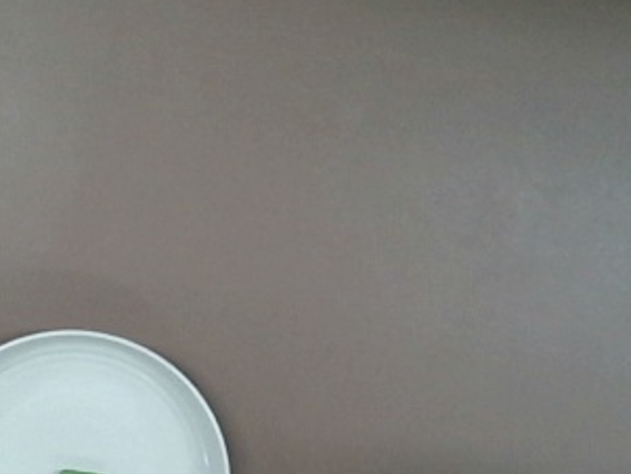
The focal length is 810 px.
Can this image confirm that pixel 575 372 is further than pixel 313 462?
Yes

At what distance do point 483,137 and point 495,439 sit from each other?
19.9 cm

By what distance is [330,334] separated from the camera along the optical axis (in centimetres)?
53.4

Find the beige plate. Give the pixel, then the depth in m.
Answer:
(3, 441), 0.479 m

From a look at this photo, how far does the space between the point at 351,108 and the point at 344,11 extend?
0.197ft

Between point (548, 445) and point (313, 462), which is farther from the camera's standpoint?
point (548, 445)

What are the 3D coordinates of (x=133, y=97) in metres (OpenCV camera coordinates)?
(-0.115, -0.087, 0.511)

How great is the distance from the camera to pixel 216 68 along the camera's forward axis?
0.523 meters

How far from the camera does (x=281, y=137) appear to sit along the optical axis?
1.742ft

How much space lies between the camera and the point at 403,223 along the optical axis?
54.6cm

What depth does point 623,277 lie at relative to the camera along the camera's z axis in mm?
578

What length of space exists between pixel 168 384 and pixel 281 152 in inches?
6.47

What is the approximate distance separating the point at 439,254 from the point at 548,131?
10.7 centimetres

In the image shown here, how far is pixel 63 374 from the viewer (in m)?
0.486

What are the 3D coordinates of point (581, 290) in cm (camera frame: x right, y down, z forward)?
(17.4, 3.8, 57.1)

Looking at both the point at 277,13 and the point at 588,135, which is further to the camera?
the point at 588,135

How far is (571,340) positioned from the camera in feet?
1.866

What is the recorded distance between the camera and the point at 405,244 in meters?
0.546
